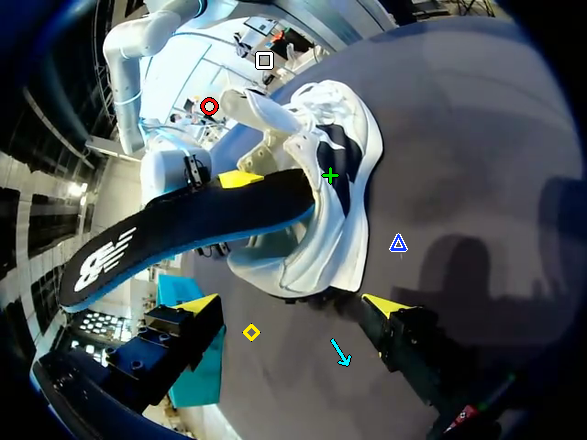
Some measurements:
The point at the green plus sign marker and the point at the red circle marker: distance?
158.4 inches
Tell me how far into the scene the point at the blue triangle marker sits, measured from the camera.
6.5 inches
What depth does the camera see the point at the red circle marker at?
119.5 inches
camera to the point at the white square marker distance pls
79.8 inches
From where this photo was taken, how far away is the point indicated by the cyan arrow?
6.5 inches
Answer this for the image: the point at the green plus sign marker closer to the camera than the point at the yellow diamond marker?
yes
